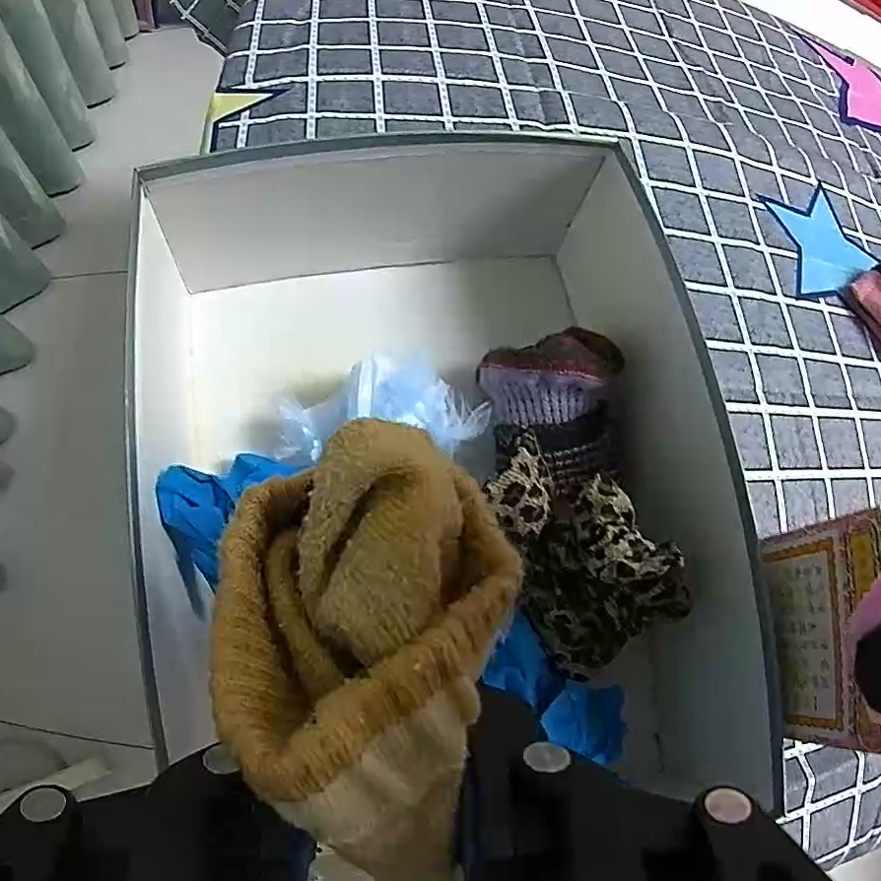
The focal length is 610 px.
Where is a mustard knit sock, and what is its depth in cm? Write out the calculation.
Location: (359, 598)
Endpoints: (210, 629), (479, 680)
Apparent span = √((479 - 210)² + (680 - 629)²) = 274 px
Physical span ≈ 3.6 cm
Depth = focal length · physical span / apparent span = 610 · 3.6 / 274 = 8.0 cm
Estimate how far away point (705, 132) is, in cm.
33.5
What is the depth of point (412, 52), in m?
0.342
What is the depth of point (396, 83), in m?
0.334
